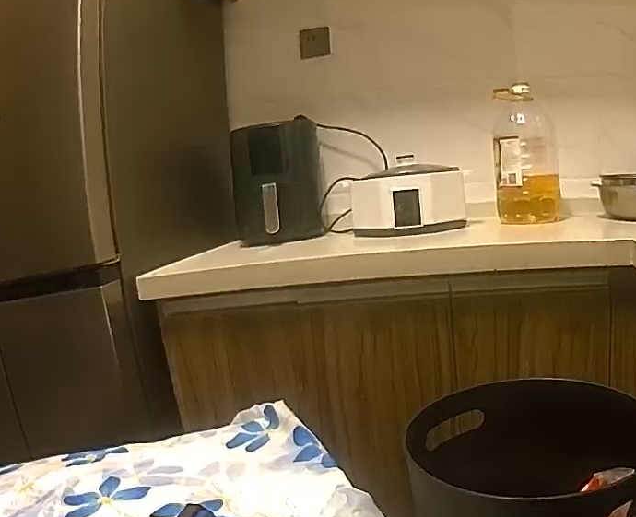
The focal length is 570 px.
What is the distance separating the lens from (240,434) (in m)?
0.718

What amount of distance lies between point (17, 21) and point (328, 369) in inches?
39.79

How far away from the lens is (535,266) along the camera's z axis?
37.48 inches

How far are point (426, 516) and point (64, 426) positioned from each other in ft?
3.301

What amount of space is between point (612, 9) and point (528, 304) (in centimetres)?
97.1

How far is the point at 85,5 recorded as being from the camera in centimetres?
99.9

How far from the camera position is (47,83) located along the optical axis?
3.370 feet

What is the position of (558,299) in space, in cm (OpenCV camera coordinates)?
(43.1, 6.9, 96.3)

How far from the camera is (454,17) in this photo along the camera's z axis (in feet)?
4.802

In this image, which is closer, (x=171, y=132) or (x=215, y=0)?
(x=171, y=132)

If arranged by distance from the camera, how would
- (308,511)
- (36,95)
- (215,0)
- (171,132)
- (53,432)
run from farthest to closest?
(215,0)
(171,132)
(53,432)
(36,95)
(308,511)

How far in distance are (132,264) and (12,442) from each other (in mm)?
561

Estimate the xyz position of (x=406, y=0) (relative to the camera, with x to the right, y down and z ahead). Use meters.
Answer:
(0.209, -0.740, 1.494)

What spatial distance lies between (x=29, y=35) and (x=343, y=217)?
36.92 inches

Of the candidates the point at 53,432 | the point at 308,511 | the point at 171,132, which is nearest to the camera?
the point at 308,511

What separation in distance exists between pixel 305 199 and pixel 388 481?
0.705 metres

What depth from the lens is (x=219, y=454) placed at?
0.669 metres

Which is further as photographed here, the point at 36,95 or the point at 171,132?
the point at 171,132

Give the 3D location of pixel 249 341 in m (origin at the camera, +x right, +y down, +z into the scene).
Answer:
(-0.141, 0.163, 1.141)

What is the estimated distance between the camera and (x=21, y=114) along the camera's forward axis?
3.459ft

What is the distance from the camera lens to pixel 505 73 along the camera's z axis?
4.755 ft

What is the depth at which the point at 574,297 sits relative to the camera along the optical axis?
954mm
